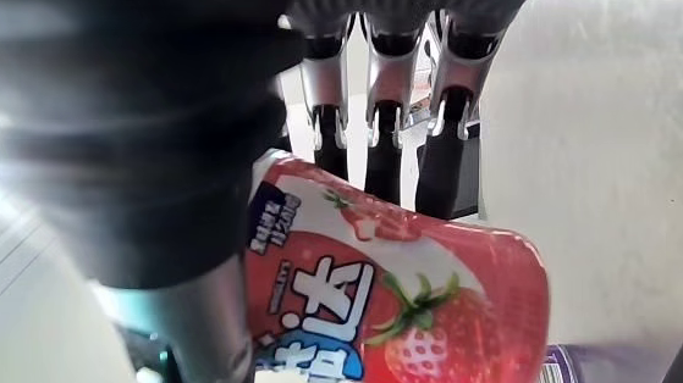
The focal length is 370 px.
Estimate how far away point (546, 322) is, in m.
0.095
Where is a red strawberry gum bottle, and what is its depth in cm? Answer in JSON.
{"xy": [422, 309], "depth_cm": 9.5}
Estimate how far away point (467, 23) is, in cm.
10.6
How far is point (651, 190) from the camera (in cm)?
26.3
